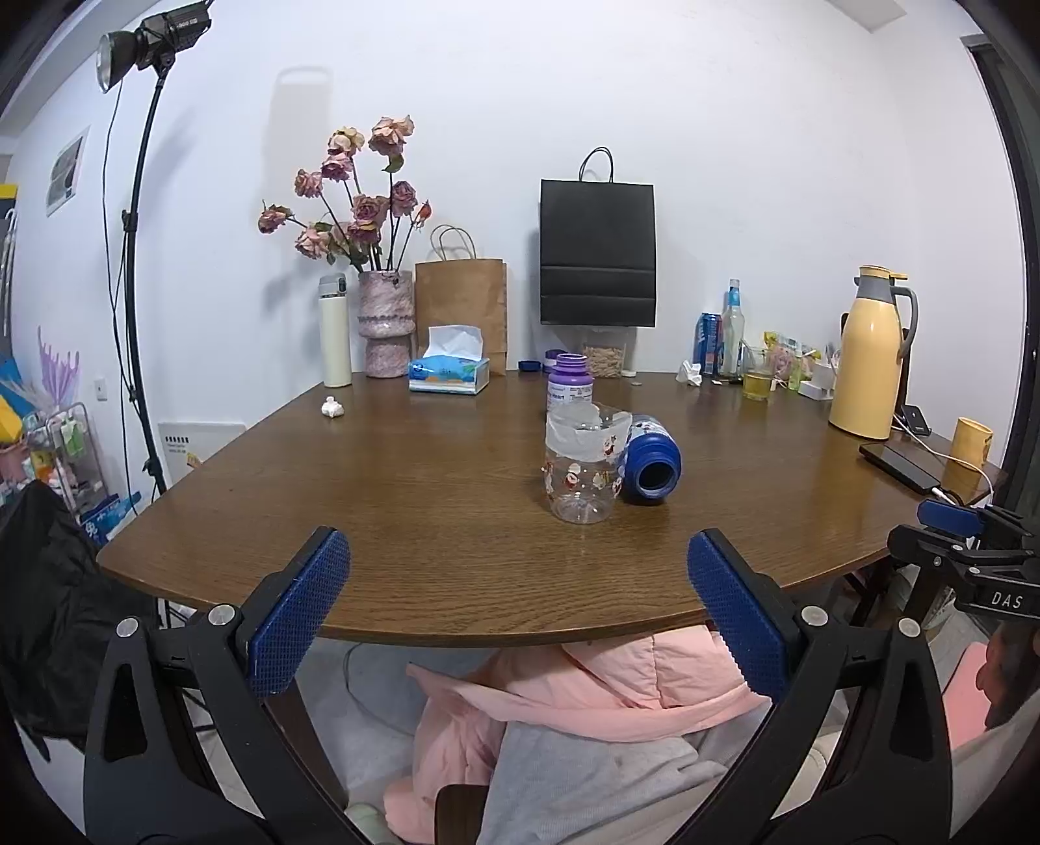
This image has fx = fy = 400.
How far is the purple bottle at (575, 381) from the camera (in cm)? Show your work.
Actual size ≈ 6.2 cm
Opposite edges: (548, 381), (593, 381)
Size in the image = 593 − 548 = 45 px
Distance = focal length × actual size / size in the image = 400 × 6.2 / 45 = 55.1 cm
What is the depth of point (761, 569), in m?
0.25
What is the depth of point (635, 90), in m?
0.75
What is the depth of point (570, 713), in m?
0.23
